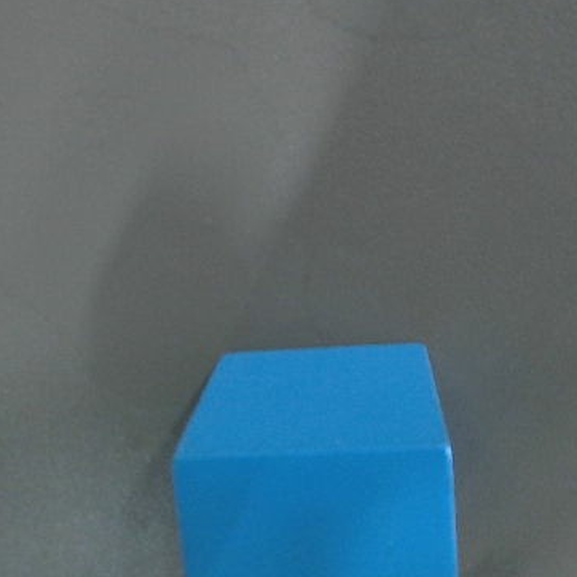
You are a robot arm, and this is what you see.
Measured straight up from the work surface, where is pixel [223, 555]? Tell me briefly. It's 5.1 cm up.
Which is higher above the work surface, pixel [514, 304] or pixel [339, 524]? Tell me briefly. It's pixel [339, 524].
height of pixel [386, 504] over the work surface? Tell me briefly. It's 5.1 cm up.
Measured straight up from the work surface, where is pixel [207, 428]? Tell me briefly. Its height is 3.9 cm.
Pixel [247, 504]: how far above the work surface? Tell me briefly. Its height is 5.1 cm.
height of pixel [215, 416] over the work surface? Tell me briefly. It's 3.4 cm up.
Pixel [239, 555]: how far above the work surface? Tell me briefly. It's 5.1 cm up.
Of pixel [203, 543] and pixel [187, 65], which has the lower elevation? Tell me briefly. It's pixel [187, 65].
